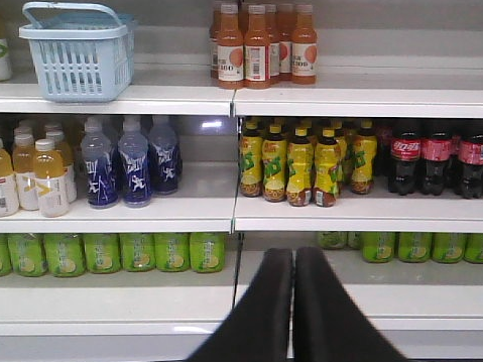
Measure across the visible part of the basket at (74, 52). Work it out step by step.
Actual size ≈ 21.9 cm
Endpoints: (30, 50), (132, 55)
Size in pixels = √((132 − 30)² + (55 − 50)²) = 102 px
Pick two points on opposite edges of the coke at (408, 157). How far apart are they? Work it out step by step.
Actual size ≈ 7.7 cm
Endpoints: (391, 156), (420, 158)
Size in pixels = √((420 − 391)² + (158 − 156)²) = 29 px
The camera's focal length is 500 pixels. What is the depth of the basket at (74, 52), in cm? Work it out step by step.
Distance = focal length × actual size / size in pixels = 500 × 21.9 / 102 = 107.4 cm
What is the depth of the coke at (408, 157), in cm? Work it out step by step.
Distance = focal length × actual size / size in pixels = 500 × 7.7 / 29 = 132.8 cm
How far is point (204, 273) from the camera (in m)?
1.437
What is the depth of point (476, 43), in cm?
143.0
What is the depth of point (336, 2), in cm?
138.3
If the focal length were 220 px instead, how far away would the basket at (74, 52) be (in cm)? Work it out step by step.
Distance = focal length × actual size / size in pixels = 220 × 21.9 / 102 = 47.2 cm
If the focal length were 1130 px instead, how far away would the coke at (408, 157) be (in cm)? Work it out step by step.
Distance = focal length × actual size / size in pixels = 1130 × 7.7 / 29 = 300.0 cm
